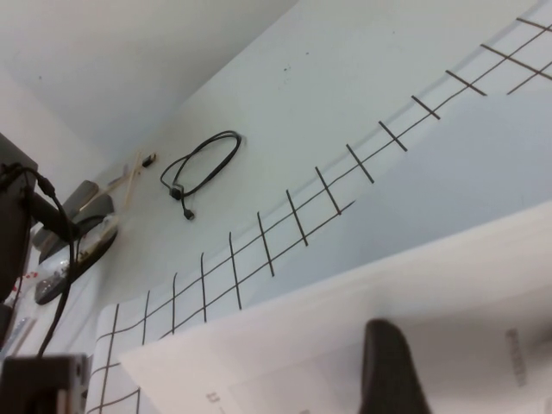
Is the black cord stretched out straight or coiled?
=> Loosely coiled
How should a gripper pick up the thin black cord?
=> Pinch it gently across one strand and lift slowly so it doesn't snag or tangle.
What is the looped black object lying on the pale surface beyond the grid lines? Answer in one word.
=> Cable
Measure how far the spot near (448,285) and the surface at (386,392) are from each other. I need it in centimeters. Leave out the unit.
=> 5.4
